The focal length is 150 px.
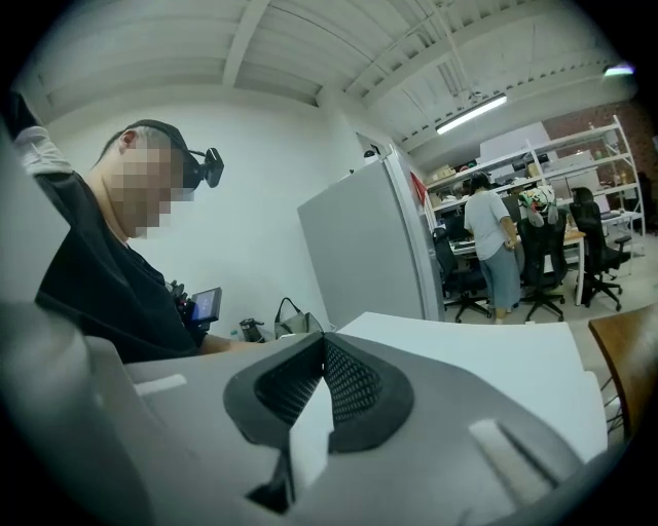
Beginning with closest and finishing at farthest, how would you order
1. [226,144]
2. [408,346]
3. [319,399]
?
[319,399], [408,346], [226,144]

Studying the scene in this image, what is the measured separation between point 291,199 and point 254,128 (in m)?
0.57

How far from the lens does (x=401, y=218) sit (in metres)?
0.47

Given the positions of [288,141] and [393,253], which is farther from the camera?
[288,141]

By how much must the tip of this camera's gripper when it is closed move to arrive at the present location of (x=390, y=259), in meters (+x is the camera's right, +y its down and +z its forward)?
(0.227, -0.053, 0.419)

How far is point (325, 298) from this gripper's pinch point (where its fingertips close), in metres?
0.67

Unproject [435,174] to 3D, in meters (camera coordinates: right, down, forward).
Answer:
(1.681, -1.336, 1.962)

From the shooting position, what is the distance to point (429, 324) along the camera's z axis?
0.25m

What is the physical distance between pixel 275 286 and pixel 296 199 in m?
0.53

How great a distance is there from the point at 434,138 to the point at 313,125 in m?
2.50

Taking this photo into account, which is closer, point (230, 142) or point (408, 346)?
point (408, 346)

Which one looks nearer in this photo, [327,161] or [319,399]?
[319,399]

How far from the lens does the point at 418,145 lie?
6.975 feet

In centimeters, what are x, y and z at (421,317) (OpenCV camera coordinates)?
(33.4, 21.0, 48.9)

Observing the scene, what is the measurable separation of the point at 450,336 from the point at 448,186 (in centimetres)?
317.5

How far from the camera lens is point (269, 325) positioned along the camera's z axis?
2.302 feet

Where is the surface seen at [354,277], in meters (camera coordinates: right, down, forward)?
(0.109, 0.077, 0.634)

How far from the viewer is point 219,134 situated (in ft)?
2.12

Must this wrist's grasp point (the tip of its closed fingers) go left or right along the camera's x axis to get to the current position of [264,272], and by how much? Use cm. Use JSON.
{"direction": "left", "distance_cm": 30.6}

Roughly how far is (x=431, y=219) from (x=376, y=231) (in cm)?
239.4

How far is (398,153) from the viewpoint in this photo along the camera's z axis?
46.9cm

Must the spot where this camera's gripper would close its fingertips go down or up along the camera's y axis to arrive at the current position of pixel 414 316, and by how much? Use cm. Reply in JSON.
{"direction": "down", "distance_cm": 15.7}

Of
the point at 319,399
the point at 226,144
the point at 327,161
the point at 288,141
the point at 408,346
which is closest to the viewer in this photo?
the point at 319,399

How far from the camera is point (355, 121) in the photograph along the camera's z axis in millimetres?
1079

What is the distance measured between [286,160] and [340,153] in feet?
1.62

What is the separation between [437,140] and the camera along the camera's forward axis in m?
2.02

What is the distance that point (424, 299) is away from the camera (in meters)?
0.47
